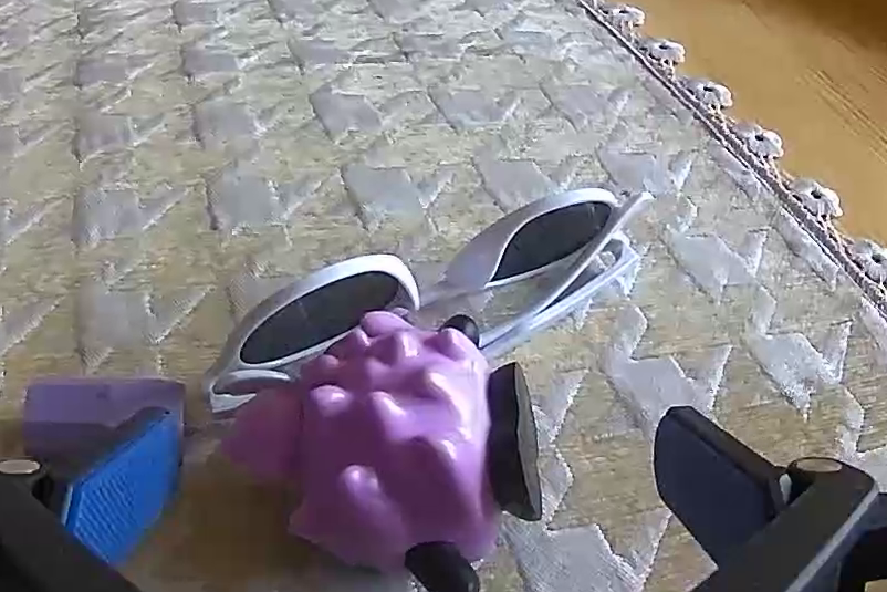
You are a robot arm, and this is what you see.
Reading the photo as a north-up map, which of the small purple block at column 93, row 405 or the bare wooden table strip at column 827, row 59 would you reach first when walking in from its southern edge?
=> the small purple block
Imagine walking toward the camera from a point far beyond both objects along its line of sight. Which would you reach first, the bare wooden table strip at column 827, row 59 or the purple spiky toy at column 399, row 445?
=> the bare wooden table strip
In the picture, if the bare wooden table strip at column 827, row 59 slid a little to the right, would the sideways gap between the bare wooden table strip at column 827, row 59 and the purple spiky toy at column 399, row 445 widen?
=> yes
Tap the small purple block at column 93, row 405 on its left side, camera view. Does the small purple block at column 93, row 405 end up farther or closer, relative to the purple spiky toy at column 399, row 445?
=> closer
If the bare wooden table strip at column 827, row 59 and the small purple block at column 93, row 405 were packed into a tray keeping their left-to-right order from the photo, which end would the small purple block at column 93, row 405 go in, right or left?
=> left
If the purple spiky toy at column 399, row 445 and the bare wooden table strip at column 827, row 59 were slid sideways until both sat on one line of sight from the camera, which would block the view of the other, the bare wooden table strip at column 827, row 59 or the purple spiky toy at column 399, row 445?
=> the purple spiky toy
